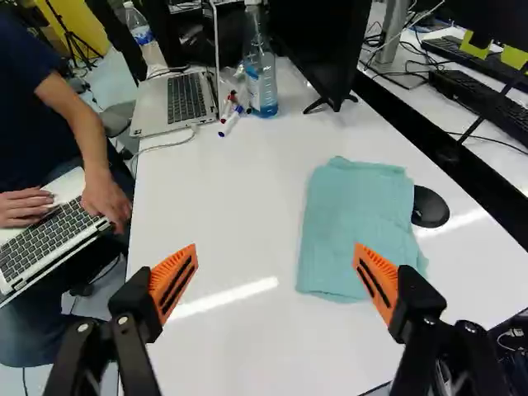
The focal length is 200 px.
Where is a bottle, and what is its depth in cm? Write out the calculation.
Location: (259, 58)
Edges: (243, 59), (274, 57)
Apparent size = √((274 − 243)² + (59 − 57)²) = 31 px
True size ≈ 6.8 cm
Depth = focal length × true size / apparent size = 200 × 6.8 / 31 = 43.9 cm
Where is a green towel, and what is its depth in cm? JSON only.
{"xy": [358, 201], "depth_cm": 33.2}
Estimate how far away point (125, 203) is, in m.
0.530
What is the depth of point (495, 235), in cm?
30.3
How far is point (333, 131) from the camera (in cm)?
46.8
